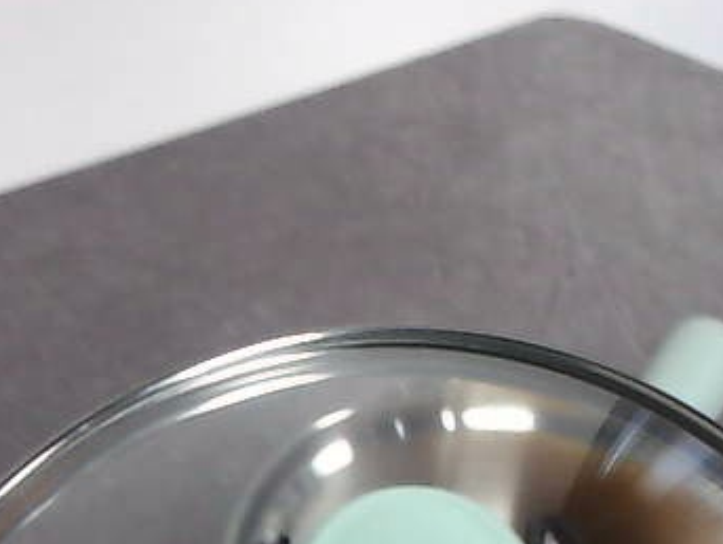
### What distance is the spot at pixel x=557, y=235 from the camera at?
61.6 cm

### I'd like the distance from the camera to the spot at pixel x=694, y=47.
117.4 cm

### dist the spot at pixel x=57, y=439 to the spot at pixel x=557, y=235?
48.2 cm

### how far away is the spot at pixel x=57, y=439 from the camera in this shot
17.3 cm

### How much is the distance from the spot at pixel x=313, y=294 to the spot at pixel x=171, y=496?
38.0 cm

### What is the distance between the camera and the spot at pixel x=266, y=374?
18.4 cm

